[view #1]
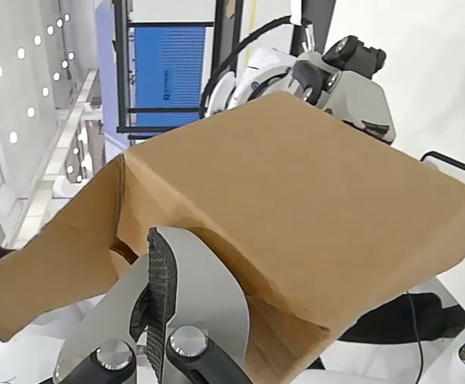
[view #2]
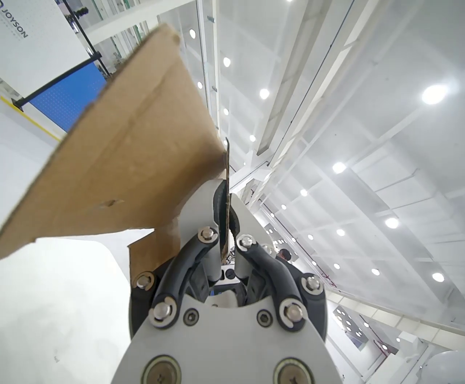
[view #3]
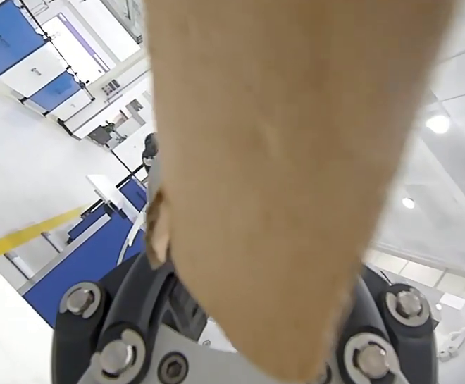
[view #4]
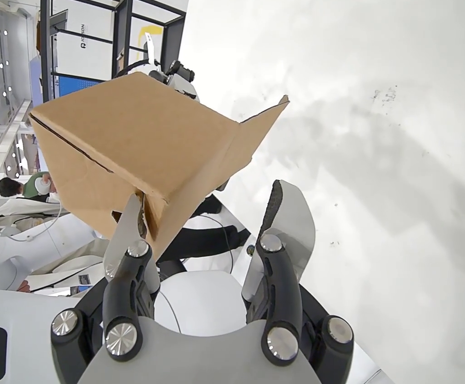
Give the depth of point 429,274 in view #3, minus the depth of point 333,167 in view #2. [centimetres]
309.9 cm

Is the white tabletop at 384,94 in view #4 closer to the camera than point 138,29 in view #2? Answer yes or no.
Yes

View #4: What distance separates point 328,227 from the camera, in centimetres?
32.6 cm

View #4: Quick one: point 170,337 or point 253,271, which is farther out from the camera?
Point 253,271

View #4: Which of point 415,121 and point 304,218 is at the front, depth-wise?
Point 304,218

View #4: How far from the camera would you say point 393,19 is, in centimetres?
24.0 cm

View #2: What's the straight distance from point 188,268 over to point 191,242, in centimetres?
1.2 cm

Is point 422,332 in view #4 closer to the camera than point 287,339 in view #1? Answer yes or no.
No

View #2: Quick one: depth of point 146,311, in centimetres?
6.5 cm

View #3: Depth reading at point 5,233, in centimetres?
239.6 cm

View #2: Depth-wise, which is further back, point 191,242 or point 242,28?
Point 242,28

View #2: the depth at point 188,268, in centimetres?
7.6 cm

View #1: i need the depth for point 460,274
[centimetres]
40.6 cm

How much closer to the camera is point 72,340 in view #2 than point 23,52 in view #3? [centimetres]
429.1 cm

